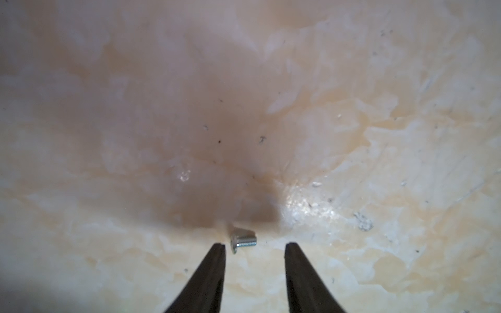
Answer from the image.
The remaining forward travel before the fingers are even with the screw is 1.4 centimeters.
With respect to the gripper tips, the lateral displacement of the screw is 0.3 centimeters left.
